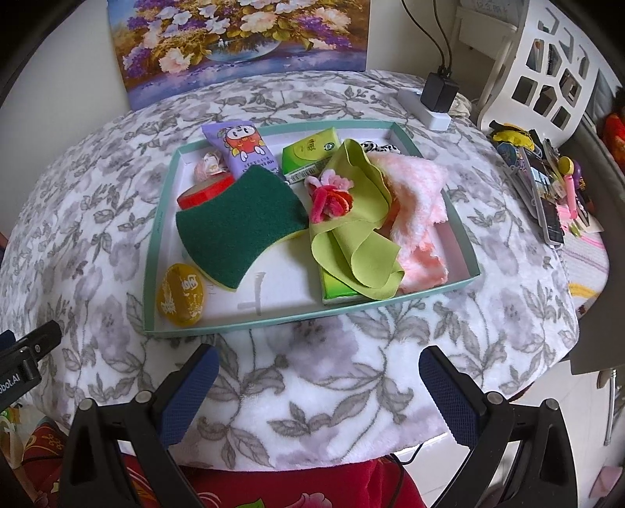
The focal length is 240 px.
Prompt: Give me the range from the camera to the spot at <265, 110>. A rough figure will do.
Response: about 32 centimetres

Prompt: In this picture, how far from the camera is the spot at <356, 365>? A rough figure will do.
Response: about 18 centimetres

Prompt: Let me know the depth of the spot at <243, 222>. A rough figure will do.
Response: about 17 centimetres

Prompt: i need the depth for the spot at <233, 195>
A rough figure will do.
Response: about 17 centimetres

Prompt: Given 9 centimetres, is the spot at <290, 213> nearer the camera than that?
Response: no

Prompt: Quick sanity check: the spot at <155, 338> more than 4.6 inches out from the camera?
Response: yes

